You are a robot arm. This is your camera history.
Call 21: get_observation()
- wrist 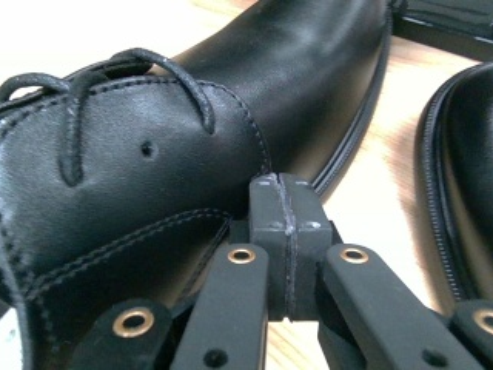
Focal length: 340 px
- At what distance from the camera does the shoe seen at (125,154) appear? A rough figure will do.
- around 89mm
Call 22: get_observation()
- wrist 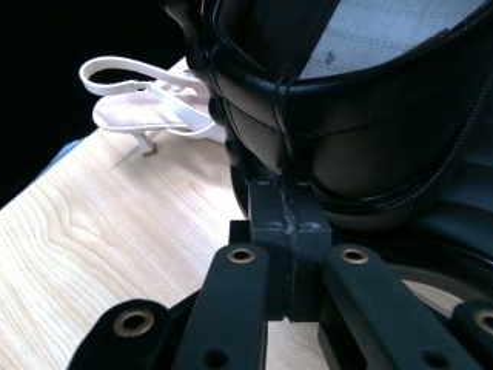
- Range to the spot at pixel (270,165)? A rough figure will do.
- around 117mm
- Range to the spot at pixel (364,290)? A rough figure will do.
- around 62mm
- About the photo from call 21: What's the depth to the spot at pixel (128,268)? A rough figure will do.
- around 75mm
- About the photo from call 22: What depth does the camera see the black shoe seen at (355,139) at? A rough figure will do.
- around 84mm
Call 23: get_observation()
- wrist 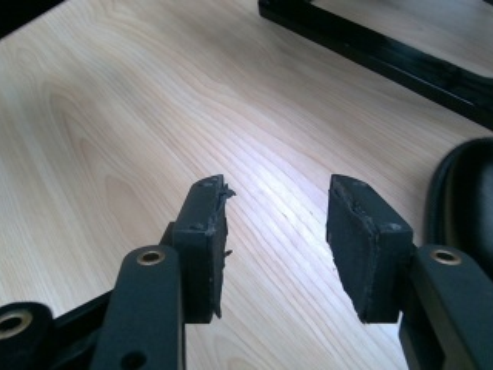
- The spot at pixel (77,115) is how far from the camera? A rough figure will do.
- around 327mm
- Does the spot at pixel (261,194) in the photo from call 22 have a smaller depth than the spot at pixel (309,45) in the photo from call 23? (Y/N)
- Y
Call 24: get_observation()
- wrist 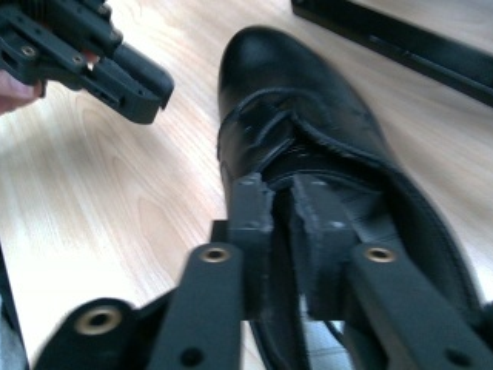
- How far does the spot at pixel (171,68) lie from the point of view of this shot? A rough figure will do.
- around 339mm
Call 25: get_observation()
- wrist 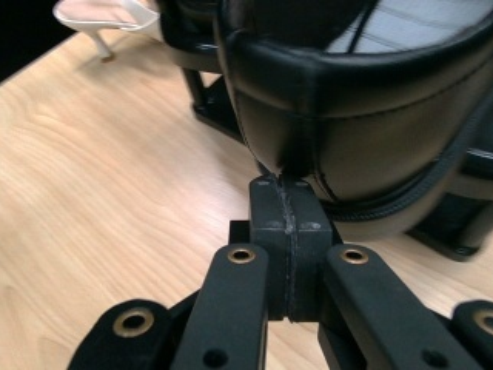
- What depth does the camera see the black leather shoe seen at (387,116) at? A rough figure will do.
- around 78mm
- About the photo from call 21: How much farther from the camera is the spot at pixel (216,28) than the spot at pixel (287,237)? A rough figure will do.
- around 149mm
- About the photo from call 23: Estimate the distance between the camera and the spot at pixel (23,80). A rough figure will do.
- around 379mm
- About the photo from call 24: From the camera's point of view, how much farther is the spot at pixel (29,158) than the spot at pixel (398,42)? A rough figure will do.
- around 92mm
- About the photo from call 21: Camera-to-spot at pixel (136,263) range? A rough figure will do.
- around 77mm
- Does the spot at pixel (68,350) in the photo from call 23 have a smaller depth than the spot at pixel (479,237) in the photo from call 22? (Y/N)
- Y
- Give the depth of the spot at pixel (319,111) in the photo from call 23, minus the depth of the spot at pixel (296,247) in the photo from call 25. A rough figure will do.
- 186mm
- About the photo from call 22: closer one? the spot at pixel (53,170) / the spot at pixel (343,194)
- the spot at pixel (343,194)
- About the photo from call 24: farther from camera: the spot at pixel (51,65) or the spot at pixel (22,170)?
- the spot at pixel (22,170)
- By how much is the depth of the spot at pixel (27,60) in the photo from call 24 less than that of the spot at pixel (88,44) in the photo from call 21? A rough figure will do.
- 84mm
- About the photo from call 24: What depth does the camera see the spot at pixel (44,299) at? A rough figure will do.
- around 255mm
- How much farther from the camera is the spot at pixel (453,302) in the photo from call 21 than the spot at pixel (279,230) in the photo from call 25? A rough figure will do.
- 48mm
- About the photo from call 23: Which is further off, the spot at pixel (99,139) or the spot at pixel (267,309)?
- the spot at pixel (99,139)
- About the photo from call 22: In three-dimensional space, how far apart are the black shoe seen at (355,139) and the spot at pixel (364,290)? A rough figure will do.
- around 38mm
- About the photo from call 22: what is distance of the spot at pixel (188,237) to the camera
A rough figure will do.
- around 297mm
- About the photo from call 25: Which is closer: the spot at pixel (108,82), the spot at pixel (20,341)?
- the spot at pixel (20,341)
